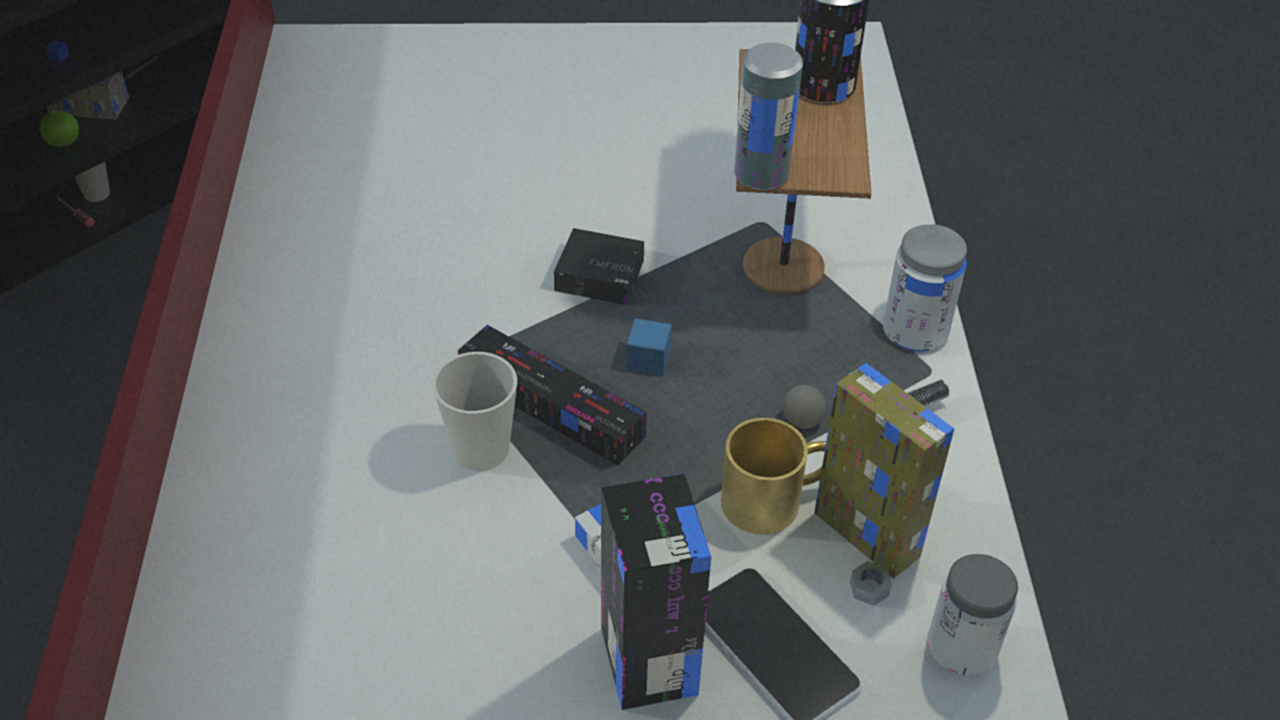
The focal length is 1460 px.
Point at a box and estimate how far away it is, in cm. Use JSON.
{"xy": [881, 468], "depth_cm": 124.7}
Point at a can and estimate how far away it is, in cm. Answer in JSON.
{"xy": [767, 115], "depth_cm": 130.6}
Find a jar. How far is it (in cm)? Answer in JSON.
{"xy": [972, 614], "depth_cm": 118.5}
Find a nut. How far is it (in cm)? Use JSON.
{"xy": [874, 575], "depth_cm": 131.0}
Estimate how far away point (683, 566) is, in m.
1.089
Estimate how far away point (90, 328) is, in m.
2.505
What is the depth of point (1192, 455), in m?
2.354
